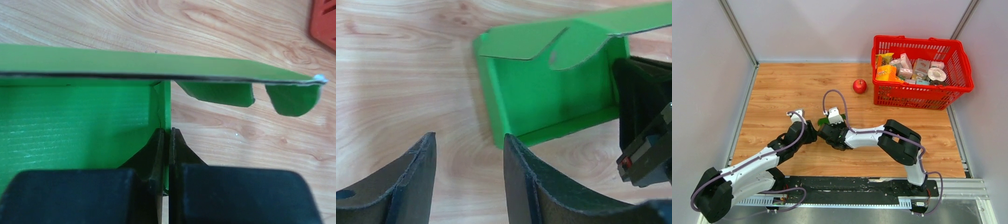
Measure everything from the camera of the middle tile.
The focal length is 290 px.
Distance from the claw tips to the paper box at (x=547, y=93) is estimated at 11 centimeters.
